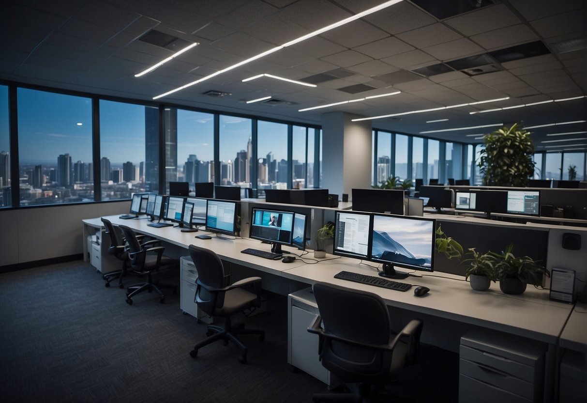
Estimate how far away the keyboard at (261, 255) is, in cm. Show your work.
Opposite edges: (241, 250), (281, 257)
Real size ~ 37.8 cm
Size in pixels = sqrt((281 - 241)**2 + (257 - 250)**2) = 41 px
Focal length ~ 340 px
Distance from the camera = focal length * real size / size in pixels = 340 * 37.8 / 41 = 313.5 cm
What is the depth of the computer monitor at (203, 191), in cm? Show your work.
Opposite edges: (194, 190), (213, 190)
Real size ~ 28.5 cm
Size in pixels = 213 - 194 = 19 px
Distance from the camera = focal length * real size / size in pixels = 340 * 28.5 / 19 = 510.0 cm
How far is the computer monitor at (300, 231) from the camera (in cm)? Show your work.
Opposite edges: (301, 213), (299, 249)
Real size ~ 32.1 cm
Size in pixels = sqrt((301 - 299)**2 + (249 - 213)**2) = 36 px
Distance from the camera = focal length * real size / size in pixels = 340 * 32.1 / 36 = 303.2 cm
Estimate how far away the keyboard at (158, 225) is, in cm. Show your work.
Opposite edges: (147, 225), (173, 225)
Real size ~ 37.7 cm
Size in pixels = 173 - 147 = 26 px
Distance from the camera = focal length * real size / size in pixels = 340 * 37.7 / 26 = 493.0 cm
